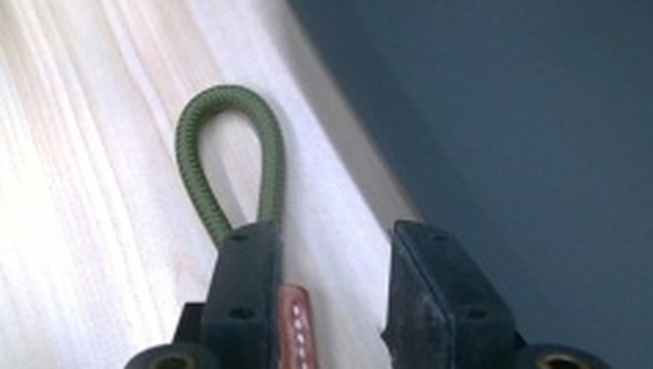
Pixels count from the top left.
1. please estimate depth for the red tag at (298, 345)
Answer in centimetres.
It's roughly 15.7 centimetres from the lens.
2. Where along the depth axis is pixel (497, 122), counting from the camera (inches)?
Depth: 6.7 inches.
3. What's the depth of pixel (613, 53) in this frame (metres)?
Pixel (613, 53) sits about 0.171 metres away.
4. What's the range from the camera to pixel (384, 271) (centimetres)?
It's about 16.5 centimetres away.
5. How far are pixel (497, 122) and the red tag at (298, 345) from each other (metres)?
Roughly 0.082 metres in a straight line.
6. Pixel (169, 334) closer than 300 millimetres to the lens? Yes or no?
yes
